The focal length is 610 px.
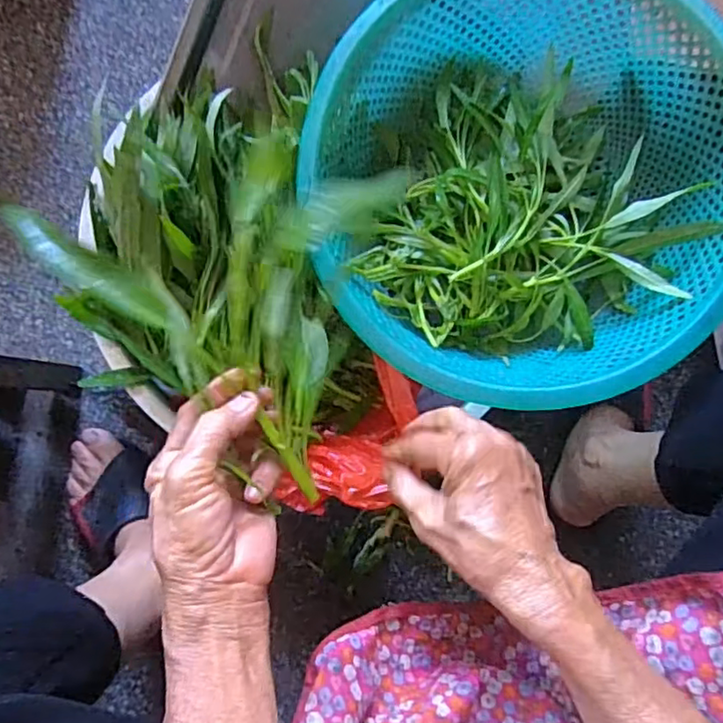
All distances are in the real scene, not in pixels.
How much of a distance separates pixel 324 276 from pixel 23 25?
513mm

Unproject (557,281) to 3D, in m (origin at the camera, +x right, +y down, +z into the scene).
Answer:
(0.170, -0.069, 0.515)

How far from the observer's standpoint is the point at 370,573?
2.164 ft

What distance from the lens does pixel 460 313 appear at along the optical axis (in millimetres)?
533

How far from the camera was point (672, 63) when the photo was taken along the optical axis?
46.0 cm

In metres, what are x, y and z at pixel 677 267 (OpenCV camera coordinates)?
(0.263, -0.078, 0.488)

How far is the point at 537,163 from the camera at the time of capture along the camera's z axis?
1.678 ft

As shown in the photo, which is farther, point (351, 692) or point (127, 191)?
point (127, 191)

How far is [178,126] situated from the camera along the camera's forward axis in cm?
47.3

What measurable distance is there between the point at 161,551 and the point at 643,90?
1.637 feet

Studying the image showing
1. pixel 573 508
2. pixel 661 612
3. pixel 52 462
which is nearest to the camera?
pixel 661 612

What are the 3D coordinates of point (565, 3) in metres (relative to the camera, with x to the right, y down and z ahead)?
(0.162, -0.285, 0.472)

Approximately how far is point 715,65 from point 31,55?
0.69 metres

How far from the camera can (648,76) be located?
0.48 m

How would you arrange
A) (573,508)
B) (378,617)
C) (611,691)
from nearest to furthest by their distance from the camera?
(611,691), (378,617), (573,508)

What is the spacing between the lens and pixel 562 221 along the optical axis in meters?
0.52

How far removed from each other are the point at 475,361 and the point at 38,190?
513 millimetres

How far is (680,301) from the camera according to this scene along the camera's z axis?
1.510 ft

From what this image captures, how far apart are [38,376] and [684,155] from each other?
0.66 metres

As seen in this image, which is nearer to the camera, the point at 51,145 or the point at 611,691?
the point at 611,691

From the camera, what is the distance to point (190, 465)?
32.6 cm

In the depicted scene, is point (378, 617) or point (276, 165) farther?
point (276, 165)

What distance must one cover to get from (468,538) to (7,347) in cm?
55.9
